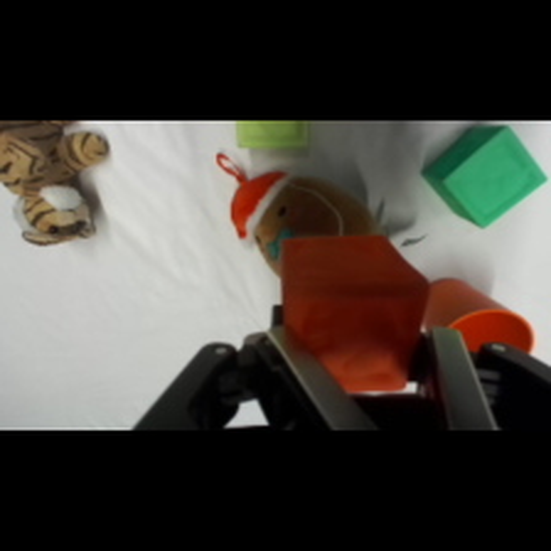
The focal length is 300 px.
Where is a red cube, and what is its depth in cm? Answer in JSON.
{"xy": [350, 308], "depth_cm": 11.2}
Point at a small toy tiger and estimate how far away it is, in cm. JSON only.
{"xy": [47, 178], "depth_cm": 27.1}
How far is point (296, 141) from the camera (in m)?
0.233
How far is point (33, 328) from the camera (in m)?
0.394
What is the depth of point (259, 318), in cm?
36.0
